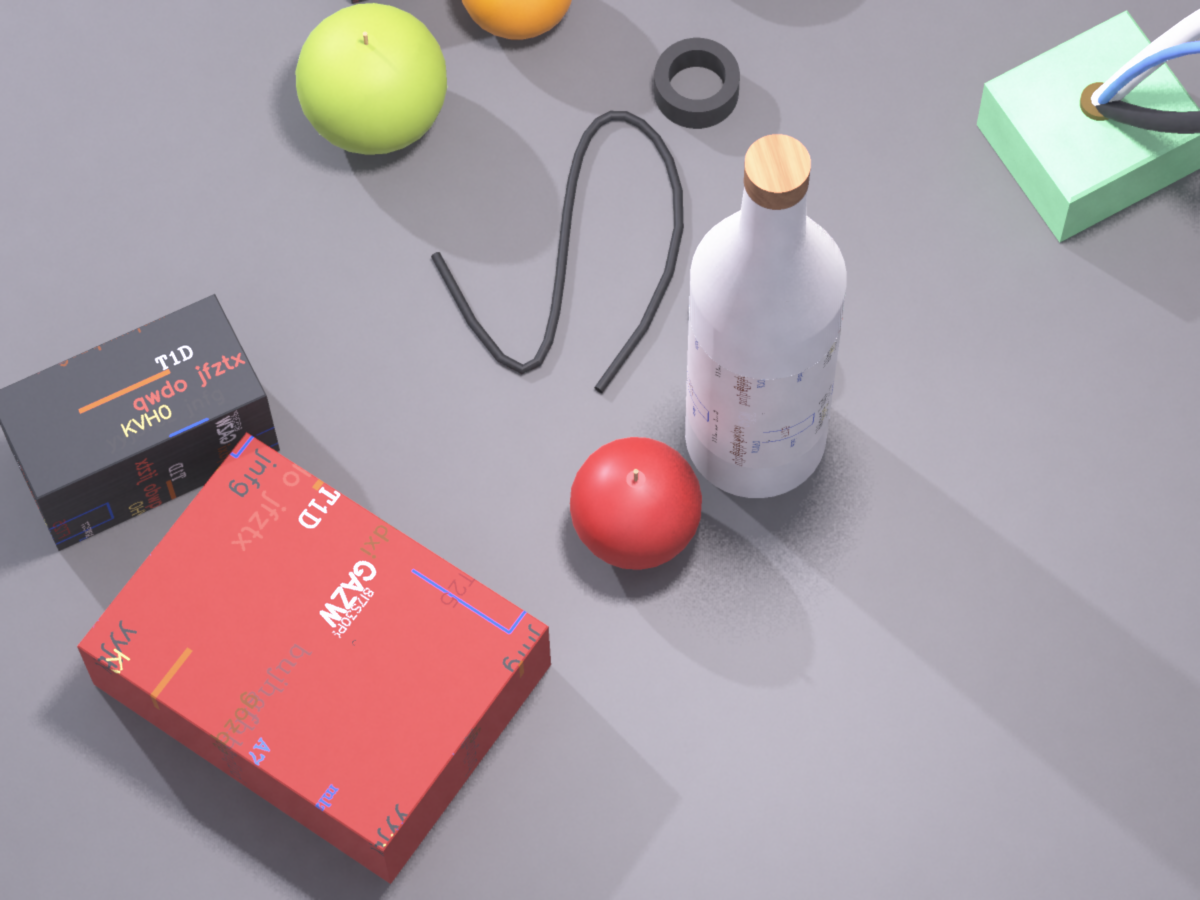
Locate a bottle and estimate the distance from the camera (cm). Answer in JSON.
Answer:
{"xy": [764, 332], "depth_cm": 159.6}

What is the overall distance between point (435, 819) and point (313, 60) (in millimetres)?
420

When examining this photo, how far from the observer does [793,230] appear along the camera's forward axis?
154.6 centimetres

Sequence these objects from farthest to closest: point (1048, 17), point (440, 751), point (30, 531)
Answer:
point (1048, 17), point (30, 531), point (440, 751)

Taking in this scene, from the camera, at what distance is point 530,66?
6.170ft

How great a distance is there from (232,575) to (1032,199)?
492 millimetres

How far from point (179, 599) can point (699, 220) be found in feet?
1.21

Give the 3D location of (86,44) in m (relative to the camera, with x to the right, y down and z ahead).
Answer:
(-0.291, -0.230, 1.889)

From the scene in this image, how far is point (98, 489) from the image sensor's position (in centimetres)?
172.3

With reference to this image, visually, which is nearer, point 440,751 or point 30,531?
point 440,751

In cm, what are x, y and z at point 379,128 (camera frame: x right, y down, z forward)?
(-11.9, -17.4, 180.6)

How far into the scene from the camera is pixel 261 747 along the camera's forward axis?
1.66 meters

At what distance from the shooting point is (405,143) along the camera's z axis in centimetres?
182.7

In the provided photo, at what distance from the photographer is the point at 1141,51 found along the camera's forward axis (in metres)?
1.76

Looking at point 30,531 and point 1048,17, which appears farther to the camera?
point 1048,17

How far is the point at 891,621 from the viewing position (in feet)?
5.72

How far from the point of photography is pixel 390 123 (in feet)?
5.92

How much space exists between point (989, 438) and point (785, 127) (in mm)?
218
